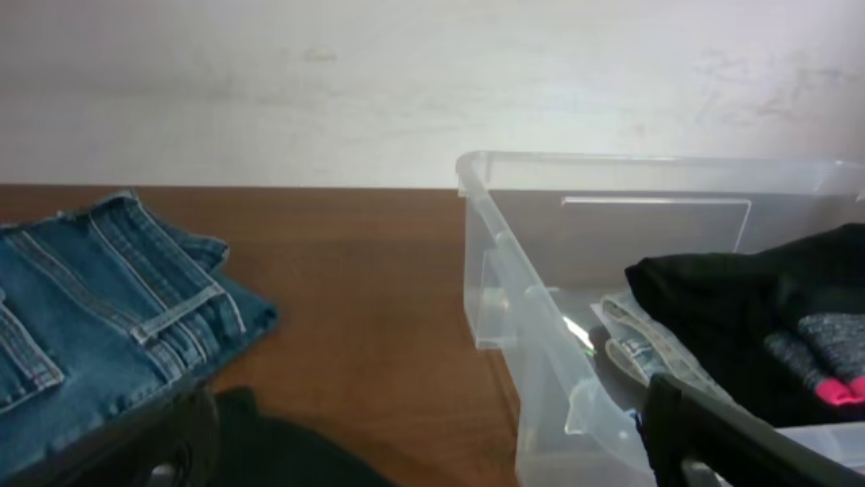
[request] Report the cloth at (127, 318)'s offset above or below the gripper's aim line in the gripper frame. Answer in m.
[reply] You'd move 0.10 m down.
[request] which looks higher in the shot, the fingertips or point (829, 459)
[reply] In the shot, the fingertips appear higher than point (829, 459).
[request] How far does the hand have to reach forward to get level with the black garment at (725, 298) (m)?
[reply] 0.18 m forward.
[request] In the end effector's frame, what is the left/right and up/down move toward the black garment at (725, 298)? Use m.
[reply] Shift 0.20 m right and 0.09 m down.
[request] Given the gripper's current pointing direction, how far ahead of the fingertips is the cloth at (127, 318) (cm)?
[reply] 17 cm more.
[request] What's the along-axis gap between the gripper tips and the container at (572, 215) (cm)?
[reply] About 29 cm along the axis.
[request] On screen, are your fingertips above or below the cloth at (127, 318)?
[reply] The fingertips appear below the cloth at (127, 318) in the camera image.
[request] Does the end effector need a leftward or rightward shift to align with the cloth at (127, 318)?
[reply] Confirmed: left.
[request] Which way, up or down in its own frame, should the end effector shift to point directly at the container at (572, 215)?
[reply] Shift down.
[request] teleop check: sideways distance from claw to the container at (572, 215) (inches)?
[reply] Something like 5 in right.
